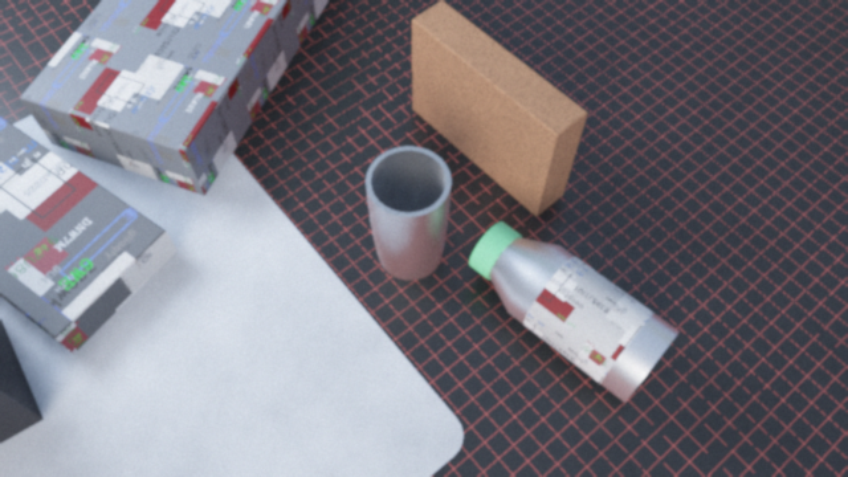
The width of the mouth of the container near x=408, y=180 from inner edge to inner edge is 38mm.
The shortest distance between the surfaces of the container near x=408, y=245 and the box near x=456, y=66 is 51mm.
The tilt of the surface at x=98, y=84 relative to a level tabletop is 0 degrees.
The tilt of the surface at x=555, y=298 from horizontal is 30 degrees.
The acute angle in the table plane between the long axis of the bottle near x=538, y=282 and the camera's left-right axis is 41 degrees.
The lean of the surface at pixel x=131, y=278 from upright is 0 degrees.
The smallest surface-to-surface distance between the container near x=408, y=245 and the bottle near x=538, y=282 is 17mm.
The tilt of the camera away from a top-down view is 30 degrees.
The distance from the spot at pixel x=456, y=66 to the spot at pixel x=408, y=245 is 106mm.
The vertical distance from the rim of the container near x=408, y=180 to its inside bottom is 70mm.
